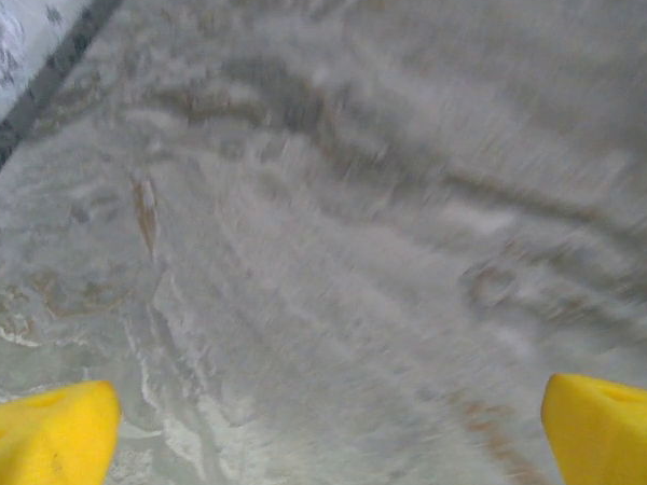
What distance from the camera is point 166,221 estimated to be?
9.65 inches

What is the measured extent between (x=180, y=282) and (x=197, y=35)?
0.189 meters

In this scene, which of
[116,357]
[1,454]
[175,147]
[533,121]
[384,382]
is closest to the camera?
[1,454]

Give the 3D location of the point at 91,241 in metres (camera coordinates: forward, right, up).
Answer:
(0.246, -0.136, 0.000)

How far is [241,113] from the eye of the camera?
270mm

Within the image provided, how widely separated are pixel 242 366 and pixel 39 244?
150 millimetres

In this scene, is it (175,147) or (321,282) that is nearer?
(321,282)

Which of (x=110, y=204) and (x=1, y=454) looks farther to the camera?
(x=110, y=204)

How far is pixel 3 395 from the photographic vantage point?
21.6 cm

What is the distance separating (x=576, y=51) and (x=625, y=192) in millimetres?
99

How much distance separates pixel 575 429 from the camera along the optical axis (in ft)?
0.269

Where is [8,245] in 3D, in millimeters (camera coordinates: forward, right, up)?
(253, -191, -2)

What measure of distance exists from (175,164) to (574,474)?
0.246m

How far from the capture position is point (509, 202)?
0.223 m

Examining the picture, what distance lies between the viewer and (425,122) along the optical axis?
25.0 centimetres

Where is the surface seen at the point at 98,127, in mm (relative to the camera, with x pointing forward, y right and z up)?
(281, -151, 77)

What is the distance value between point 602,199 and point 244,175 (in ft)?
0.638

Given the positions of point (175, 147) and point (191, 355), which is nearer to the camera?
point (191, 355)

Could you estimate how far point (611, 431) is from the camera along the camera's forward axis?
7.2 cm

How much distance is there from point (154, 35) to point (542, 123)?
0.274 metres

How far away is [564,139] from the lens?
0.766 ft

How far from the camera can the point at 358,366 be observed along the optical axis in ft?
0.655

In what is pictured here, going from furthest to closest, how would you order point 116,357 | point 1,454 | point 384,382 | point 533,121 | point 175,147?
1. point 175,147
2. point 533,121
3. point 116,357
4. point 384,382
5. point 1,454
